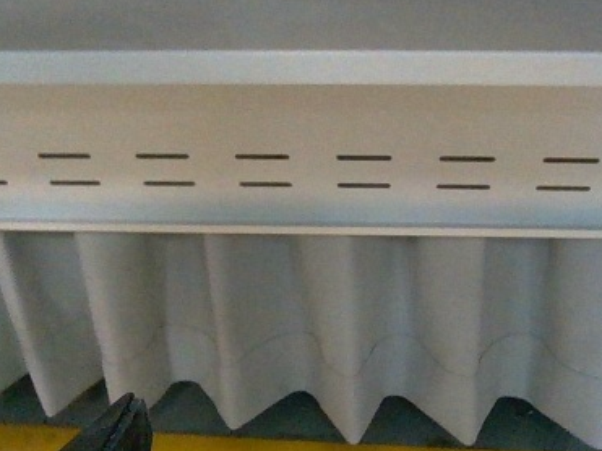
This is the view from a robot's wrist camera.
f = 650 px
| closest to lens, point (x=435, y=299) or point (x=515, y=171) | point (x=515, y=171) |
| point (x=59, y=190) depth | 67.0 centimeters |
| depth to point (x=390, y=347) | 76.7 centimeters |
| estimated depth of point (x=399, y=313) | 76.0 centimeters |
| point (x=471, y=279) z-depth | 67.6 centimeters |
